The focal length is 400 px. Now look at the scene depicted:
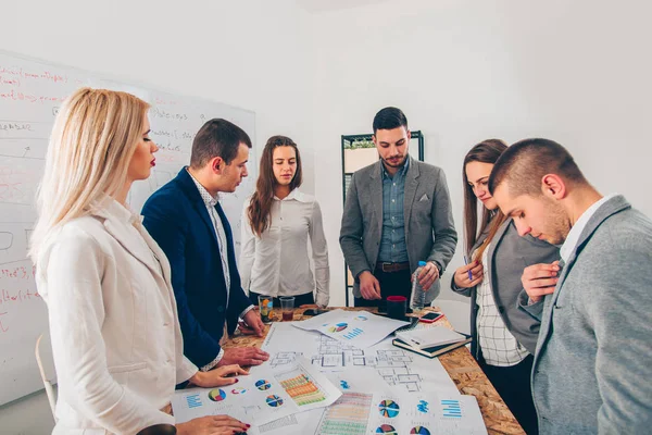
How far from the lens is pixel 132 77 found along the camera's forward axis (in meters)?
2.22

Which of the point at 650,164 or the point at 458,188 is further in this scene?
the point at 458,188

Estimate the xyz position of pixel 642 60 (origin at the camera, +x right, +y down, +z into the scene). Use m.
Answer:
(2.21, -1.10, 2.77)

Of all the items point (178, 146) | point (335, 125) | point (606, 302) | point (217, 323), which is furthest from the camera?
point (335, 125)

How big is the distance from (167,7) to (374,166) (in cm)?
163

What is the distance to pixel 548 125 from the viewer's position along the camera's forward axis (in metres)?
3.15

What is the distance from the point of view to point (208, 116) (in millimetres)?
2742

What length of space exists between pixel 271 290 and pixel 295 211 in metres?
0.54

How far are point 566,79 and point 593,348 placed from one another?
2848 millimetres

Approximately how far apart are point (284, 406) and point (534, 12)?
3.44 m

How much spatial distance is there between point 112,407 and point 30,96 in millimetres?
1509

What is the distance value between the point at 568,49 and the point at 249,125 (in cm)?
255

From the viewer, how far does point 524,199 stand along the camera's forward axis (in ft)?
3.54

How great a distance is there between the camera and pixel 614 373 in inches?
29.6

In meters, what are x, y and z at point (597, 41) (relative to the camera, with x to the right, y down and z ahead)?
(2.00, -1.30, 2.93)

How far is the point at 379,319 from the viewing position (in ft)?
5.37

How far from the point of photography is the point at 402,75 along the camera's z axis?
3643 millimetres

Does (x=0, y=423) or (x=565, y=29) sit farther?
(x=565, y=29)

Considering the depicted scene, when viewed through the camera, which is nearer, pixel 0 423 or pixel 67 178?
pixel 67 178

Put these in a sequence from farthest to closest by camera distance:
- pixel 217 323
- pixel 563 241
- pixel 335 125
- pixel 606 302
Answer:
pixel 335 125, pixel 217 323, pixel 563 241, pixel 606 302

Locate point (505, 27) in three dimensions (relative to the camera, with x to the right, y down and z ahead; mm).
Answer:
(1466, -1546, 3227)

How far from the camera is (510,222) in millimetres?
1437

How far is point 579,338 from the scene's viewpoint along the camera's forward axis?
91 centimetres
